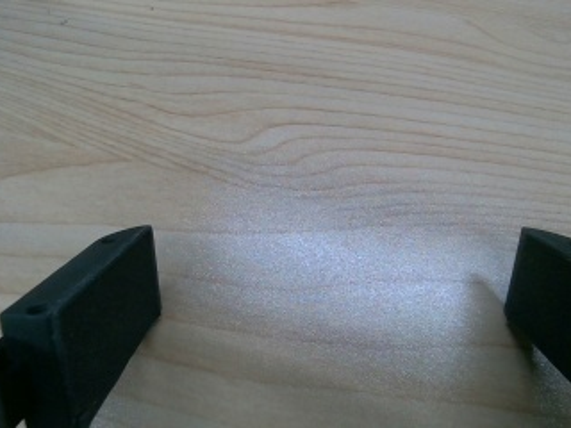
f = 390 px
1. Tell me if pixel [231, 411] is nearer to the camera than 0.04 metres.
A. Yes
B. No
B
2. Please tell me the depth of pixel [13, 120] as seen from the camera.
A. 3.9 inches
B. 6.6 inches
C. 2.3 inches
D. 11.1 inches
A
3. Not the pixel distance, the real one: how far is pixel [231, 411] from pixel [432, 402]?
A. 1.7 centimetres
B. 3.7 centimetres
B
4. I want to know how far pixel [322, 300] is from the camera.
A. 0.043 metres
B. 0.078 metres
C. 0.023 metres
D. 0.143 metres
B
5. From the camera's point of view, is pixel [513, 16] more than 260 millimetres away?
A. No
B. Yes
A
